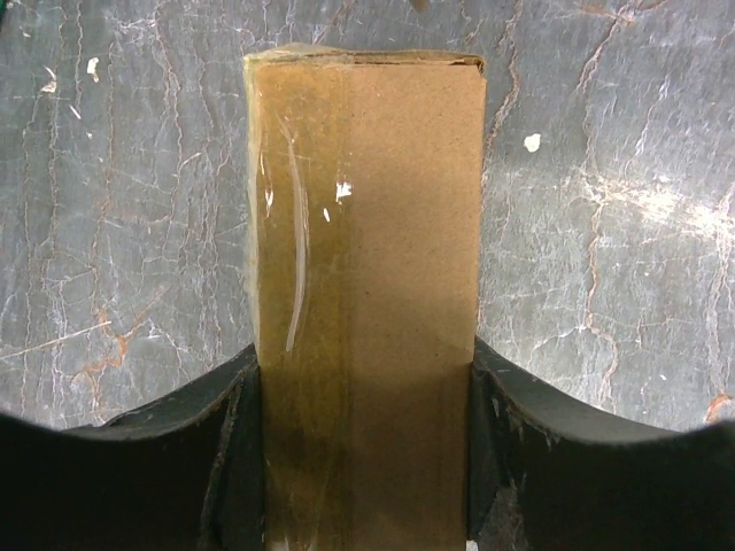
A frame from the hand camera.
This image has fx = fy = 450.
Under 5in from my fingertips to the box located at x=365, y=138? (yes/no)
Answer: Yes
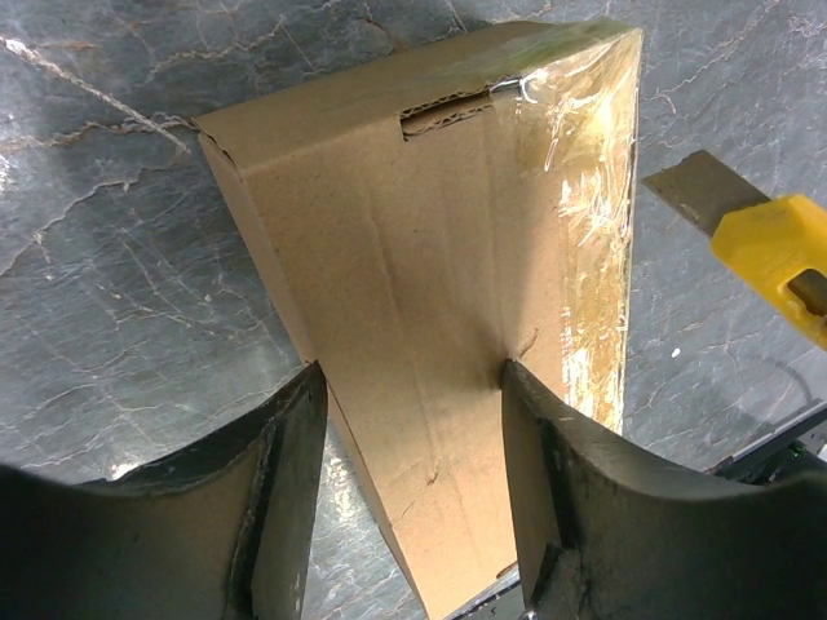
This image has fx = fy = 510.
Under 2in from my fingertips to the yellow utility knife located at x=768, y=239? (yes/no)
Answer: No
